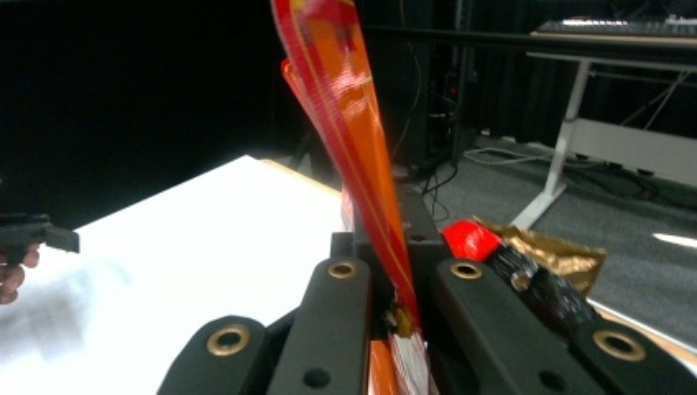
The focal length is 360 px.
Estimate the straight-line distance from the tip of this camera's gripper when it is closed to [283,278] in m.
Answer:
0.40

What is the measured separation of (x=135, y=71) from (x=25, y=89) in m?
0.29

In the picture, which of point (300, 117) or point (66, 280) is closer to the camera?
point (66, 280)

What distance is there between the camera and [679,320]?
1.10 metres

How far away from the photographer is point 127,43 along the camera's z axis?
1094 mm

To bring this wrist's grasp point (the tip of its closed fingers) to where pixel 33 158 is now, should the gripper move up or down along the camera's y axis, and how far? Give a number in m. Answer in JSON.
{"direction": "up", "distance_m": 0.120}

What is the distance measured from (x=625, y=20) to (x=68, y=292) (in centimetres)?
166.7

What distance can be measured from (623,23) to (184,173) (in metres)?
1.62

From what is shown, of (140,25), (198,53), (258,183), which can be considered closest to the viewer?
(258,183)

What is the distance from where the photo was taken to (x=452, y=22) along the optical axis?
1.94 metres

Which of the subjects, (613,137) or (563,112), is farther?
(563,112)

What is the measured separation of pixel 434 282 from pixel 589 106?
2057mm

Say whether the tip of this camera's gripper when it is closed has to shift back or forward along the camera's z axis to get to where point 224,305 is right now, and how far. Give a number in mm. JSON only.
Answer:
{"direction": "forward", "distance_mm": 343}

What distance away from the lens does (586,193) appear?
5.481 ft

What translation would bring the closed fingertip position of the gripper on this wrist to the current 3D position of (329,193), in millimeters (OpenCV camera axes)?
(-41, -17, 552)

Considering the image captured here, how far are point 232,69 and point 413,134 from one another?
33.47 inches

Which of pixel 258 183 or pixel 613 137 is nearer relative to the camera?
pixel 258 183

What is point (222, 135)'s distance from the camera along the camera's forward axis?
1468 millimetres

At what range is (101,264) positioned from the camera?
0.53 meters

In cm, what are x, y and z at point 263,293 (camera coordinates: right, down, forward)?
(-10.9, 12.5, 46.7)

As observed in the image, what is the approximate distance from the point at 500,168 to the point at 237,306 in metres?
1.78

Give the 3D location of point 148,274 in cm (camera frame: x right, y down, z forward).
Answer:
(-28.6, 11.0, 51.2)

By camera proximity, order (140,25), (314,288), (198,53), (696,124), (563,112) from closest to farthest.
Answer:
(314,288) → (140,25) → (198,53) → (696,124) → (563,112)

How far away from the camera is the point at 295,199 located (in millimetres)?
652

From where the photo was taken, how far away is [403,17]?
1.40 metres

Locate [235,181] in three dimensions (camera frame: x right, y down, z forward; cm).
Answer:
(-22.3, -3.2, 71.8)

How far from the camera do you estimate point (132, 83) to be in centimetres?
114.0
